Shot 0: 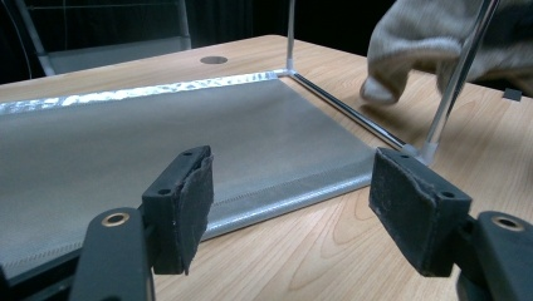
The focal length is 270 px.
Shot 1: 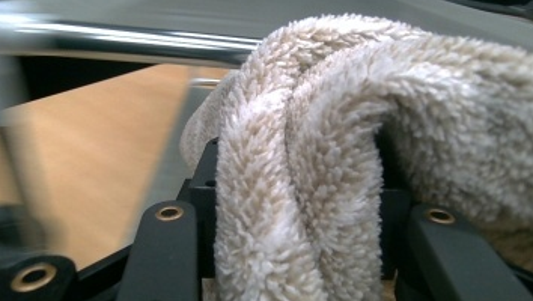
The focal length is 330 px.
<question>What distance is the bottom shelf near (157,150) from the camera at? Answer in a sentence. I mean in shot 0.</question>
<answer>The depth is 0.260 m.</answer>
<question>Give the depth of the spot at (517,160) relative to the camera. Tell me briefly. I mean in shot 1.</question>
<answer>Maybe 0.068 m.</answer>
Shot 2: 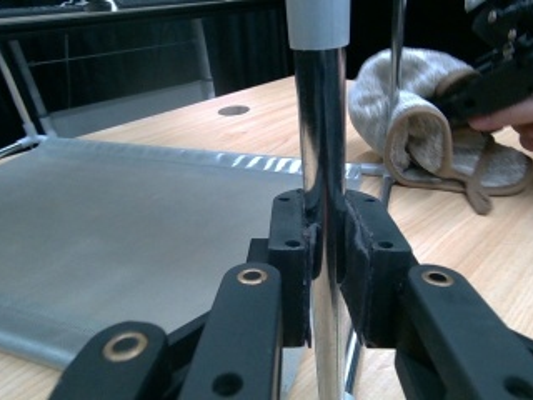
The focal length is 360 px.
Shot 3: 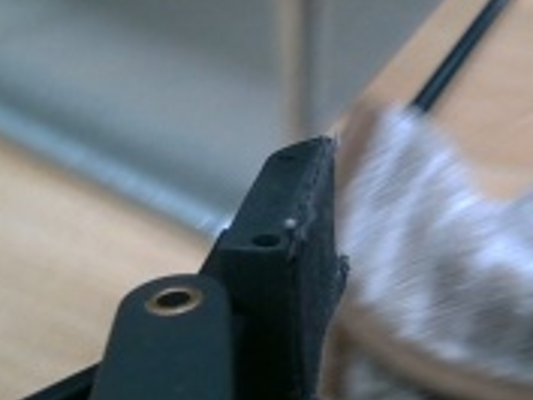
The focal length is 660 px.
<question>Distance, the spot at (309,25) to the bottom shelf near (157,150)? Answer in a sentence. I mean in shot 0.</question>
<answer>I'd say 1.290 m.</answer>
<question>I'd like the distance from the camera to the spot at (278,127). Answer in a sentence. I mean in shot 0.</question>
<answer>It's 0.306 m away.</answer>
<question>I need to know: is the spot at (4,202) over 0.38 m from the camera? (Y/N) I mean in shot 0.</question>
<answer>N.</answer>
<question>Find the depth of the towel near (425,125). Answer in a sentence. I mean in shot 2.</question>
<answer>I'd say 0.313 m.</answer>
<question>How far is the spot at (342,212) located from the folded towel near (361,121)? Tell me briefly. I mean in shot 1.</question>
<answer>Straight line: 0.020 m.</answer>
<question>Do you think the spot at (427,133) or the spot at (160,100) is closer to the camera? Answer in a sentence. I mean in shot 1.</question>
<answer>The spot at (427,133) sits closer.</answer>
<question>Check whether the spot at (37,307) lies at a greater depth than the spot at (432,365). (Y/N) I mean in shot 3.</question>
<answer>Y.</answer>
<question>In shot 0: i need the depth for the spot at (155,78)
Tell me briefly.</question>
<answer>0.414 m.</answer>
